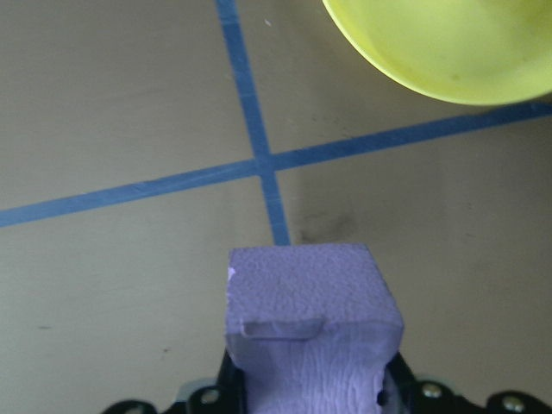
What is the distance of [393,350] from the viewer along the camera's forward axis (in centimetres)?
12.4

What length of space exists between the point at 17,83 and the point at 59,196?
66 millimetres

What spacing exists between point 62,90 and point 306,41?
0.449ft

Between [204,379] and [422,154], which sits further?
[204,379]

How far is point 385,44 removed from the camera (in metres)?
0.209

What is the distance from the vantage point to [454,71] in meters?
0.213

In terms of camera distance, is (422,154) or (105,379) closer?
(422,154)

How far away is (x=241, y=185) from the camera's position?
0.773 ft

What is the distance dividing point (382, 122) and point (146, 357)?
0.708ft

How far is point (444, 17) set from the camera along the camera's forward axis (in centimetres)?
20.7

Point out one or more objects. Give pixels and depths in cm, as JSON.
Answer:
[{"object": "yellow plate", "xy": [448, 47], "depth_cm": 21.1}, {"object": "purple block", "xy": [310, 302], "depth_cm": 12.8}]

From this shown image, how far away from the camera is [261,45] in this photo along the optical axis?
21.3 centimetres

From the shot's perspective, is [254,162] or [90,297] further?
[90,297]

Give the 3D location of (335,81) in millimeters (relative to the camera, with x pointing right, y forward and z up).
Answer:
(31, 218, 68)

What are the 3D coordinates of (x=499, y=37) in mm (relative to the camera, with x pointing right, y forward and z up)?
(116, 209, 89)

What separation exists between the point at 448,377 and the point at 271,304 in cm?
20.9

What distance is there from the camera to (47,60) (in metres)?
0.215

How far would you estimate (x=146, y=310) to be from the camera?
0.260 meters
